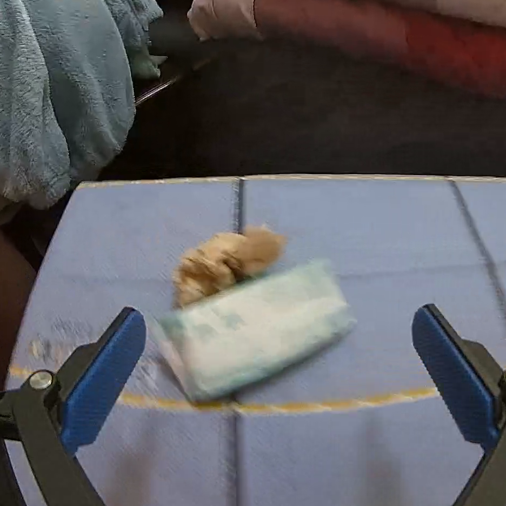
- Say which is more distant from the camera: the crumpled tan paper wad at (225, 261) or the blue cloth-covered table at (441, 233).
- the blue cloth-covered table
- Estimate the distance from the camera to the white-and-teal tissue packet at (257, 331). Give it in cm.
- 14.8 cm
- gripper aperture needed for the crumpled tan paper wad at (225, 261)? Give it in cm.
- 2.9 cm
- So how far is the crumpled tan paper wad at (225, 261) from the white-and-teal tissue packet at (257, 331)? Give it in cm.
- 3.8 cm
